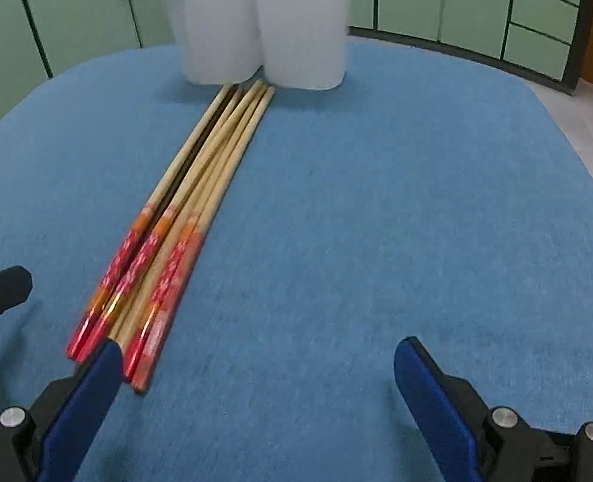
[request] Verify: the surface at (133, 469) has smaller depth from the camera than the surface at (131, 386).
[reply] Yes
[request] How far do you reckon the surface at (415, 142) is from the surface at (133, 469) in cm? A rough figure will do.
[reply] 24
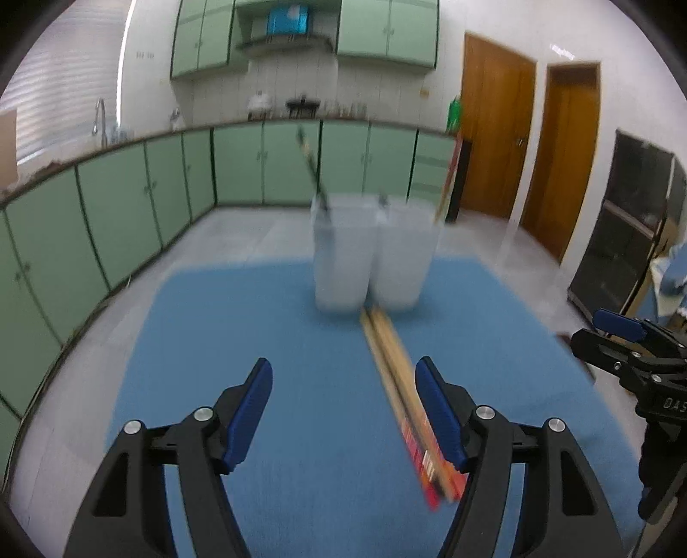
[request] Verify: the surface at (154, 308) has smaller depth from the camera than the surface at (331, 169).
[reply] Yes
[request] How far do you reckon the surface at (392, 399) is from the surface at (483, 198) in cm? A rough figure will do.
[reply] 286
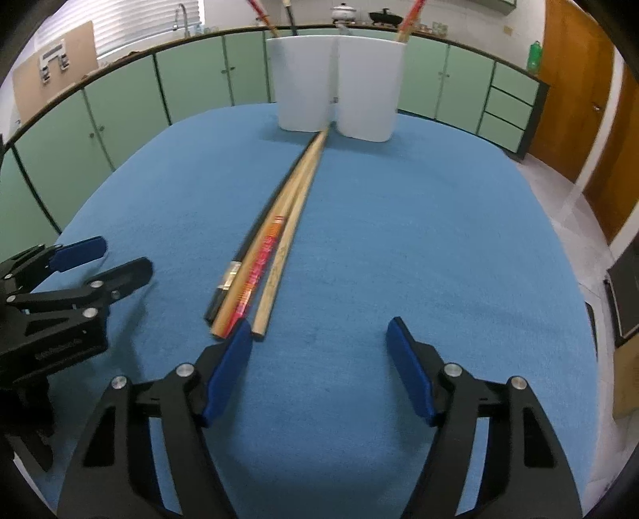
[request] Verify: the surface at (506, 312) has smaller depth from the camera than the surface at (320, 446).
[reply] No
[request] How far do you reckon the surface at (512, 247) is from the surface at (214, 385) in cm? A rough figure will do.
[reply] 22
